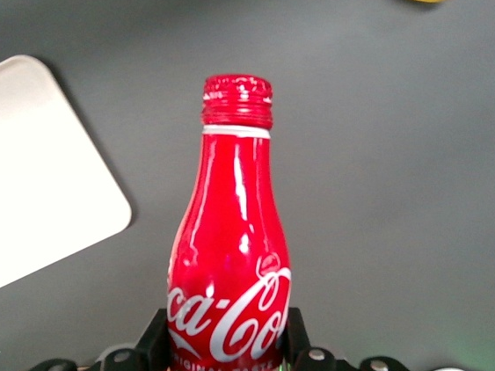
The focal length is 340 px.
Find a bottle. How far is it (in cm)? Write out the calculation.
Location: (234, 252)
Opposite edges: (172, 247), (287, 247)
Apparent size = 287 − 172 = 115 px
True size ≈ 4.1 cm
Distance from the camera = focal length × true size ÷ apparent size = 340 × 4.1 ÷ 115 = 12.1 cm
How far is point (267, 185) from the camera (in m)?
0.122
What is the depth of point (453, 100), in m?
0.502
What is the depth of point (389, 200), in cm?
54.0
